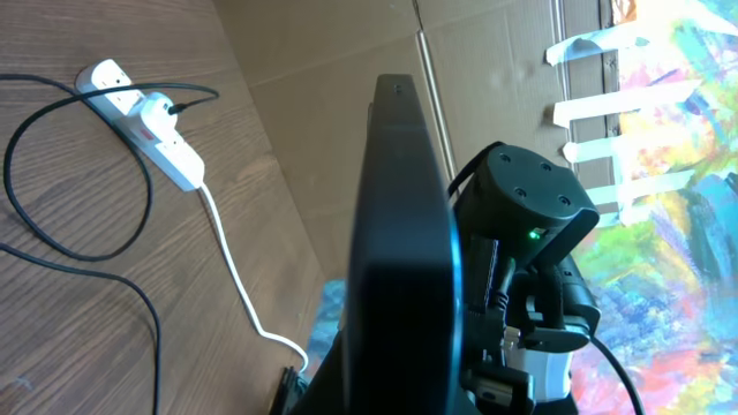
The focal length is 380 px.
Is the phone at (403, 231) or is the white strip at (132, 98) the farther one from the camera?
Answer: The white strip.
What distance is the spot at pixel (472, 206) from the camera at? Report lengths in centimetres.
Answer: 20.9cm.
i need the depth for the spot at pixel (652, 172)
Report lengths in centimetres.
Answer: 97.2cm.
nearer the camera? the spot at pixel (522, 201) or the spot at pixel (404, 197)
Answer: The spot at pixel (404, 197).
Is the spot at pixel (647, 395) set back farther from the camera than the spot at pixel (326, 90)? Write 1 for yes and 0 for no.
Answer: 1
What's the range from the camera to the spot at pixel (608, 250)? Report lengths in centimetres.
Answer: 107.1cm.
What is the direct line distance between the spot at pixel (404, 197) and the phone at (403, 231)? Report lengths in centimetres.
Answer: 0.8cm.
